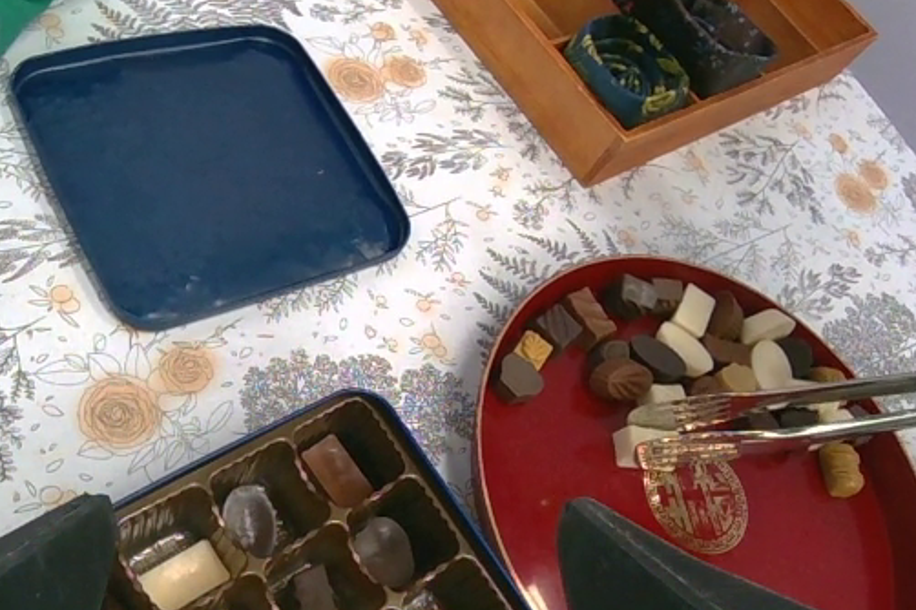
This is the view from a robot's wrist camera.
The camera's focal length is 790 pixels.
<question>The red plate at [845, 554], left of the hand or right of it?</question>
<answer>right</answer>
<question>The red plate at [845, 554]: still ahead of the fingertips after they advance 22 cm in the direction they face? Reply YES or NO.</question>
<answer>NO</answer>
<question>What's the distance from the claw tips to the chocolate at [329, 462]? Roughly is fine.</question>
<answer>22 cm</answer>
